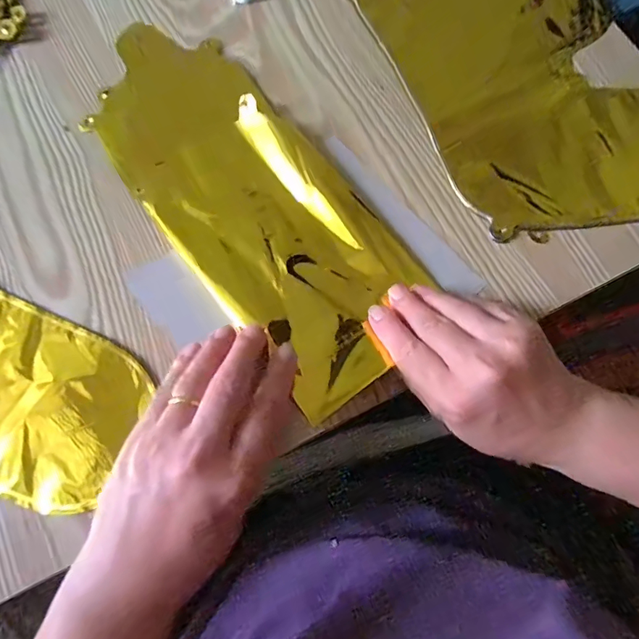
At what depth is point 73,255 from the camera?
0.313m

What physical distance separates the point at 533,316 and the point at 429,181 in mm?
125

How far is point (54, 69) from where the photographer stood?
0.356m

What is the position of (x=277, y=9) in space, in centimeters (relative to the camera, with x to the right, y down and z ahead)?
(-3.6, -26.7, 37.8)

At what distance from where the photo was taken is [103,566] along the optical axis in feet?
0.634

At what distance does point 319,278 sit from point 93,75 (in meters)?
0.254

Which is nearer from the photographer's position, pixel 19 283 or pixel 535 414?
pixel 535 414

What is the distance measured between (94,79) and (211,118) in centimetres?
10.4

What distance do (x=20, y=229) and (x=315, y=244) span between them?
0.700ft

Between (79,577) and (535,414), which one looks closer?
(79,577)

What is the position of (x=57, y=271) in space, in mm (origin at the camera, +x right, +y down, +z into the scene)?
(-184, -34, 309)

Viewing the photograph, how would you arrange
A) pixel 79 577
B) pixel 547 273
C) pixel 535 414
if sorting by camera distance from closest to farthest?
pixel 79 577
pixel 535 414
pixel 547 273

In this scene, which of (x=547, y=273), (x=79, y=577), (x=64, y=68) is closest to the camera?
(x=79, y=577)

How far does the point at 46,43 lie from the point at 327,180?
26.5 centimetres

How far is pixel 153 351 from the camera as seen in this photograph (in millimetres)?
290

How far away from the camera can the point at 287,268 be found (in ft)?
0.976

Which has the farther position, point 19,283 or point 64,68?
point 64,68

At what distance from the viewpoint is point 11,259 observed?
309 millimetres

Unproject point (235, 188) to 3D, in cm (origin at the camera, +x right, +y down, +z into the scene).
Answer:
(-6.2, -9.6, 32.1)

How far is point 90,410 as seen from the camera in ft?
0.918

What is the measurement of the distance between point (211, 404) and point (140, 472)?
4.4 cm

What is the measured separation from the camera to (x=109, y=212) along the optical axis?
322mm

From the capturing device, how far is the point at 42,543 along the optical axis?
258mm
